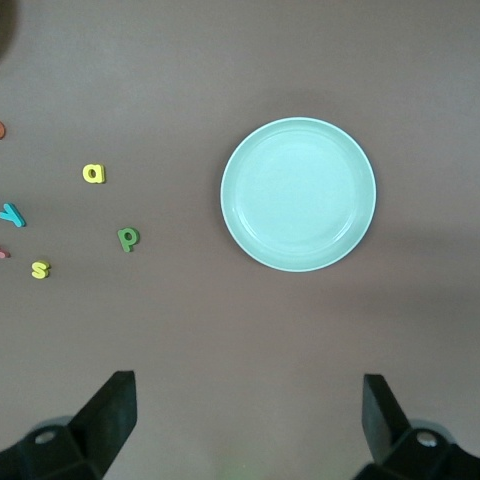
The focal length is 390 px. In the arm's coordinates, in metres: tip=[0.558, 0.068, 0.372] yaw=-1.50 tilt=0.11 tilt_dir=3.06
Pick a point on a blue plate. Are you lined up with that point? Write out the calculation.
Blue plate: pixel (299, 185)
Spot straight below the gripper: (272, 223)
Offset right in the picture ≈ 0.036 m
Offset up in the picture ≈ 0.051 m
Picture right, in the arm's axes = (cos(yaw), sin(yaw)) = (cos(-1.50), sin(-1.50)) = (0.071, -0.997)
Picture up, in the arm's axes = (-sin(yaw), cos(yaw)) = (0.997, 0.071)
Move = offset right × picture right + offset up × picture up = 0.036 × (0.071, -0.997) + 0.051 × (0.997, 0.071) = (0.053, -0.032) m
Goal = tip + move = (0.558, 0.068) + (0.053, -0.032) = (0.611, 0.036) m
Length of the move = √(0.053² + (-0.032)²) = 0.062 m
Lined up (within 0.02 m)? 0.062 ≥ 0.02, so no
